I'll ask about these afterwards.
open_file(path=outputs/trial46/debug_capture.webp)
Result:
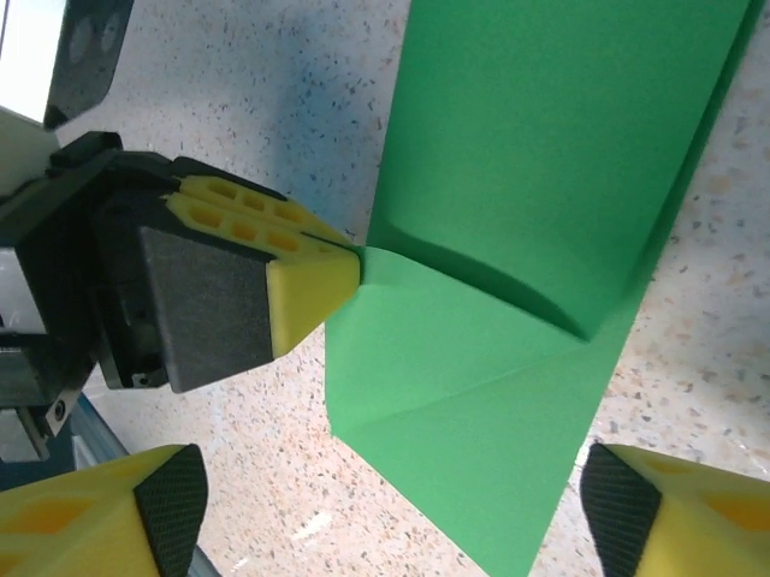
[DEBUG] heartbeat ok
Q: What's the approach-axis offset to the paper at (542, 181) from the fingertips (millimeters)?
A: Something like 62 mm.
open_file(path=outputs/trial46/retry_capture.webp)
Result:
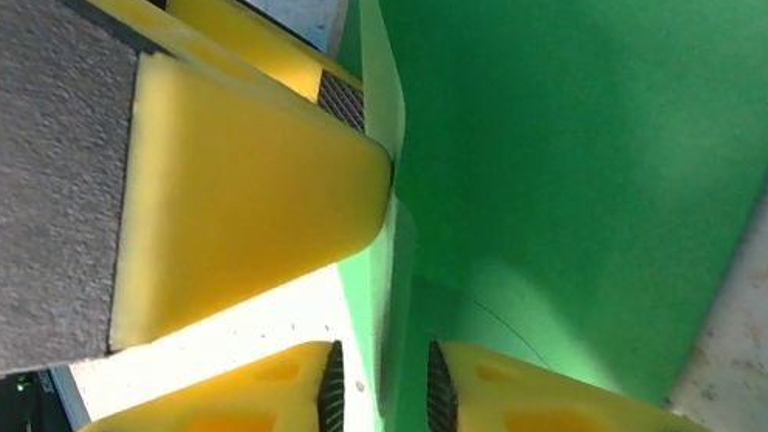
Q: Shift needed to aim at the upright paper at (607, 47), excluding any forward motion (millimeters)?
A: I'd say 35 mm right and 44 mm up.
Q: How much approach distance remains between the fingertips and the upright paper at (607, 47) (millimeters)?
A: Close to 24 mm.
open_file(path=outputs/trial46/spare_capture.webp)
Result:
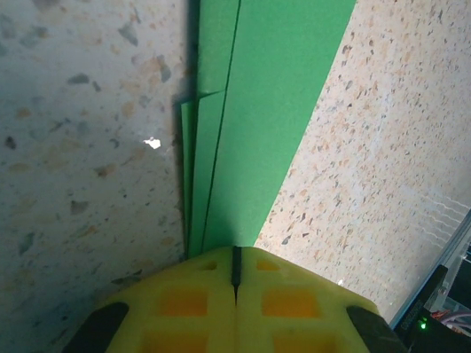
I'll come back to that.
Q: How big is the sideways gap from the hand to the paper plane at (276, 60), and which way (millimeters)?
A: For the paper plane at (276, 60): 8 mm right.
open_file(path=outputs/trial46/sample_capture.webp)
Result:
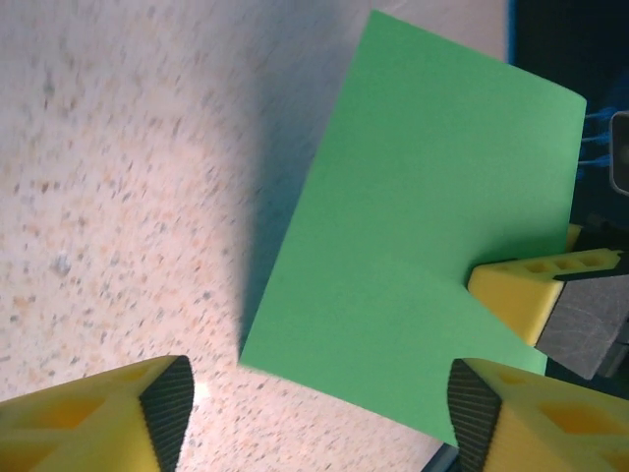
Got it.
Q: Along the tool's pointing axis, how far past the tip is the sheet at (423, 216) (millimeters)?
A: Approx. 107 mm.
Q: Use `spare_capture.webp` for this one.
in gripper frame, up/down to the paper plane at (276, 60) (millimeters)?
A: 54 mm up relative to the gripper axis.
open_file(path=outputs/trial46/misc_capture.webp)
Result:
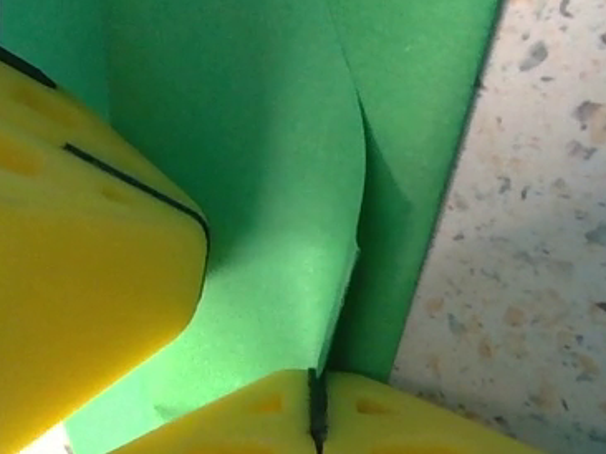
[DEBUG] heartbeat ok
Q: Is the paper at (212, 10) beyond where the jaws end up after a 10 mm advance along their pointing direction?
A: Yes.
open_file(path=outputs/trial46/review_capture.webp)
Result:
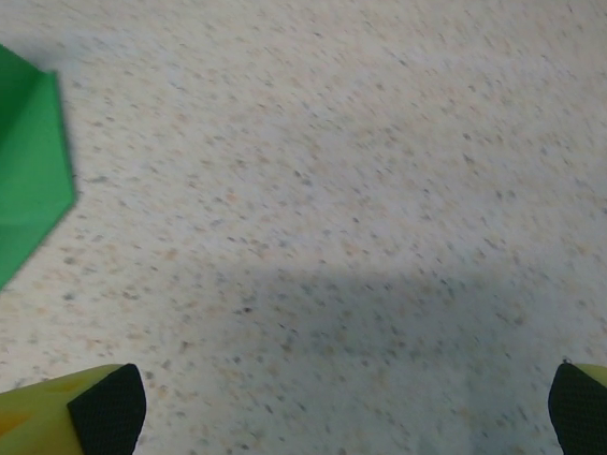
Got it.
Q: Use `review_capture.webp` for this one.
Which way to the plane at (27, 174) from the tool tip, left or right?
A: Left for the plane at (27, 174).
